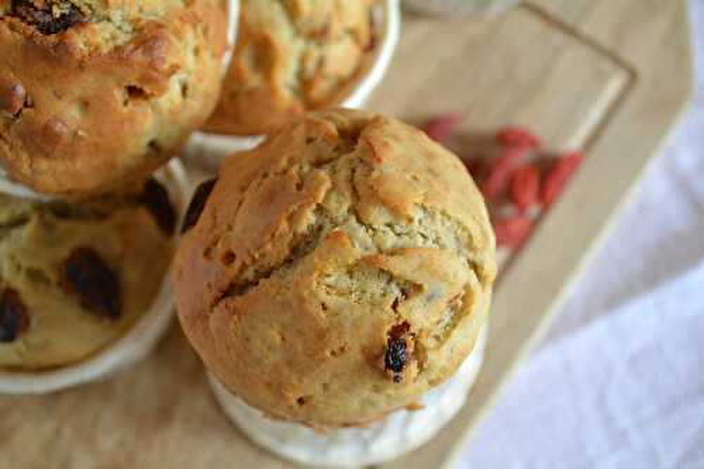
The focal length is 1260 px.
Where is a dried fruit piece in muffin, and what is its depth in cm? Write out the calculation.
Location: (92, 282)
Endpoints: (71, 252), (118, 317)
Span in the image = √((118 − 71)² + (317 − 252)²) = 80 px
Real span ≈ 2.0 cm
Distance = focal length × real span / span in the image = 1260 × 2.0 / 80 = 31.5 cm
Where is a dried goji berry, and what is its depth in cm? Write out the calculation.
Location: (559, 176)
Endpoints: (541, 203), (576, 152)
Span in the image = √((576 − 541)² + (203 − 152)²) = 62 px
Real span ≈ 1.8 cm
Distance = focal length × real span / span in the image = 1260 × 1.8 / 62 = 36.6 cm
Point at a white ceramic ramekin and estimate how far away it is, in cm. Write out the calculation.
Location: (358, 440)
Endpoints: (251, 440), (465, 400)
Span in the image = √((465 − 251)² + (440 − 400)²) = 218 px
Real span ≈ 5.6 cm
Distance = focal length × real span / span in the image = 1260 × 5.6 / 218 = 32.4 cm
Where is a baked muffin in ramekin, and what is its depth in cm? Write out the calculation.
Location: (335, 282)
Endpoints: (290, 457), (378, 116)
Span in the image = √((378 − 290)² + (457 − 116)²) = 352 px
Real span ≈ 7.6 cm
Distance = focal length × real span / span in the image = 1260 × 7.6 / 352 = 27.2 cm
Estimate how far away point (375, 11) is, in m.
0.361
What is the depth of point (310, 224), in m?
0.271
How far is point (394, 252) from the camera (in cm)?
27.0
